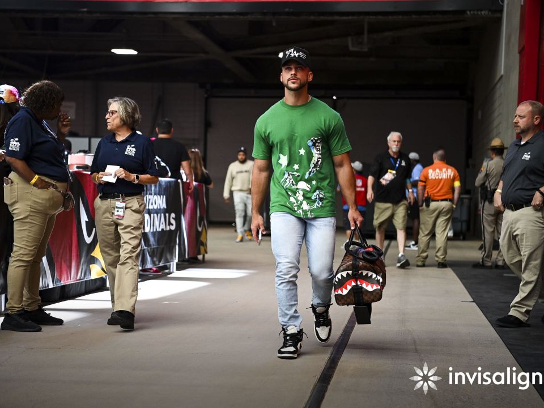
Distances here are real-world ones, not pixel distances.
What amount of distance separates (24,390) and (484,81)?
1728 centimetres

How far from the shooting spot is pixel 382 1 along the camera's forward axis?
42.9 ft

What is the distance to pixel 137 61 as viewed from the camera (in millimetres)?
23624

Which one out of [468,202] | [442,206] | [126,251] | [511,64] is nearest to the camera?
[126,251]

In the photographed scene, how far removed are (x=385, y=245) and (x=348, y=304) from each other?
1072 centimetres

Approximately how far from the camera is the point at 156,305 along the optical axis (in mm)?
6739

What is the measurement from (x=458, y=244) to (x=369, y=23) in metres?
5.83

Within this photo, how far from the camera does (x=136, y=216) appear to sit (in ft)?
18.2

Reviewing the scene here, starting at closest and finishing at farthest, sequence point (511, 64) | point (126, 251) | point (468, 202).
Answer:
point (126, 251) → point (511, 64) → point (468, 202)

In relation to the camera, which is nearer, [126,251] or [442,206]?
[126,251]

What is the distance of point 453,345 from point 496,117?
38.8ft

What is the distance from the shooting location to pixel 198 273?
31.3 ft

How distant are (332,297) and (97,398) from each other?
13.0 ft

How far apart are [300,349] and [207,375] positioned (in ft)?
2.67

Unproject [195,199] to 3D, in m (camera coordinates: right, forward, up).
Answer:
(-1.15, 11.04, 0.06)

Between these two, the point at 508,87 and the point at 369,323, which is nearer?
the point at 369,323

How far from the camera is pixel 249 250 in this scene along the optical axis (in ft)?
43.8

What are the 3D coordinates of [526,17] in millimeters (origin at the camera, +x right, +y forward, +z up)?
(4099, 11896, 3004)

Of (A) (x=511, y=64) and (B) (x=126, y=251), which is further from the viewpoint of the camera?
(A) (x=511, y=64)

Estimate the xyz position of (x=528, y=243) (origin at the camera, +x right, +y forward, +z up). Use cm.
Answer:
(195, 559, -30)

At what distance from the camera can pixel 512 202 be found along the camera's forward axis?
5721mm

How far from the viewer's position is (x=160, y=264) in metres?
9.18

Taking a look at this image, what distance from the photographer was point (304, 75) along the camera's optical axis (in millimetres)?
4647
